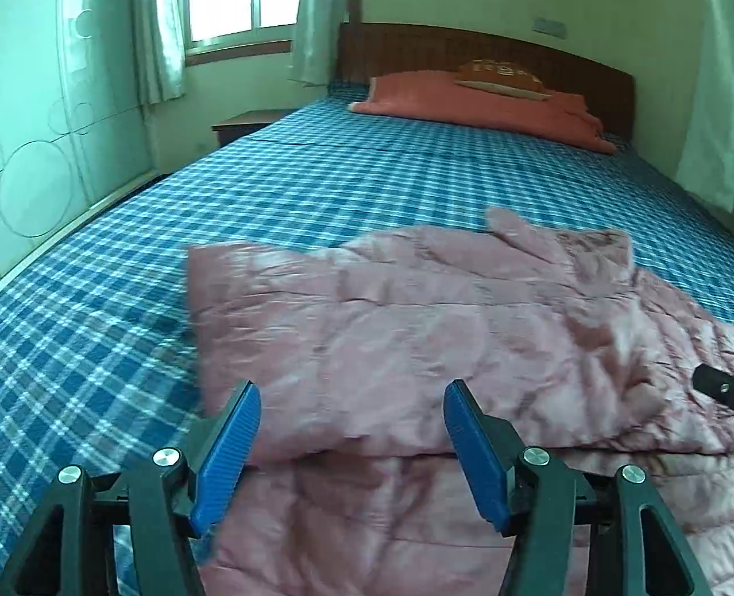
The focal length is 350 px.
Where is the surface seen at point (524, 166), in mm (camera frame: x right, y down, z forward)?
(353, -294, 698)

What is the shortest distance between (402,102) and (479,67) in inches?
13.52

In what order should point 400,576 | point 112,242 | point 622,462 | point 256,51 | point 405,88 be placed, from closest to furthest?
point 400,576, point 622,462, point 112,242, point 405,88, point 256,51

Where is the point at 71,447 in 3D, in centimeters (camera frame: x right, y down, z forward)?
(-20.2, 10.3, 16.4)

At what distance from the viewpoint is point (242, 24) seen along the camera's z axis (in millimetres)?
1511

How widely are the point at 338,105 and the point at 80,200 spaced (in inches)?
60.28

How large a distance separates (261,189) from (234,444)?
0.501 metres

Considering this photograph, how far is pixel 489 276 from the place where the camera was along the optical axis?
0.300 metres

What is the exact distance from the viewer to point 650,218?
54.2 cm

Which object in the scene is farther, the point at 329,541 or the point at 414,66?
the point at 414,66

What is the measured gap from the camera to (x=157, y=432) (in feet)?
0.620

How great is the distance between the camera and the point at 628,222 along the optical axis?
0.498 m

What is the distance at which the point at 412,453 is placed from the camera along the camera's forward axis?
0.525ft

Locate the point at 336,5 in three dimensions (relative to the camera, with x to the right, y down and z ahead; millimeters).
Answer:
(-124, -1337, 1204)

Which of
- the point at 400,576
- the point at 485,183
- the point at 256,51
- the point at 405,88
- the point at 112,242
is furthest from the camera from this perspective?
the point at 256,51

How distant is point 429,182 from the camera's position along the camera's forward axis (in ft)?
1.849

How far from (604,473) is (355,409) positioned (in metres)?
0.157

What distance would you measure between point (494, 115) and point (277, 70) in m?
1.177

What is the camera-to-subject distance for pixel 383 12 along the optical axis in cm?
130.1

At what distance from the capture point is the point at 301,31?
4.111 feet

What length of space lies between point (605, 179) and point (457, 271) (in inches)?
28.80

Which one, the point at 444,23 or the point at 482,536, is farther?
the point at 444,23

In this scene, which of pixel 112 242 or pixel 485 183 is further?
pixel 485 183
